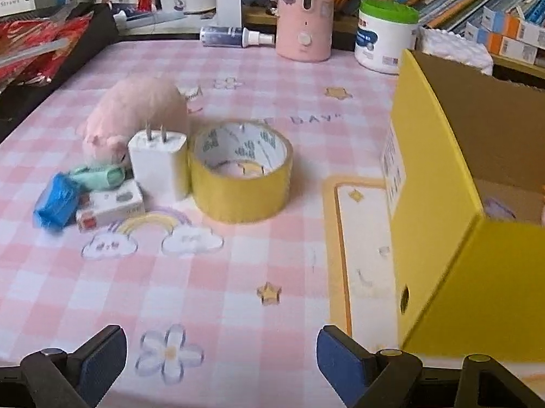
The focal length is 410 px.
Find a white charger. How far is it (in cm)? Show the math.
Location: (158, 163)
Edge pixels: (156, 129), (161, 198)
Apparent size = sqrt((161 - 156)**2 + (198 - 129)**2) = 69 px
Actual size ~ 5.7 cm
Depth = focal length * actual size / apparent size = 410 * 5.7 / 69 = 33.9 cm
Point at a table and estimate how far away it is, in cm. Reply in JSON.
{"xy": [245, 267], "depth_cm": 28.7}
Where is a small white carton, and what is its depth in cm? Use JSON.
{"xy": [112, 204], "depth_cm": 31.6}
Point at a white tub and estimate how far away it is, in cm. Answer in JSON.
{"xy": [384, 38], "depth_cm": 50.1}
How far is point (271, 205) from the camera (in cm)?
31.4
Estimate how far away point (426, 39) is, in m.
0.52
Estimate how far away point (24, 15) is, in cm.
65.1
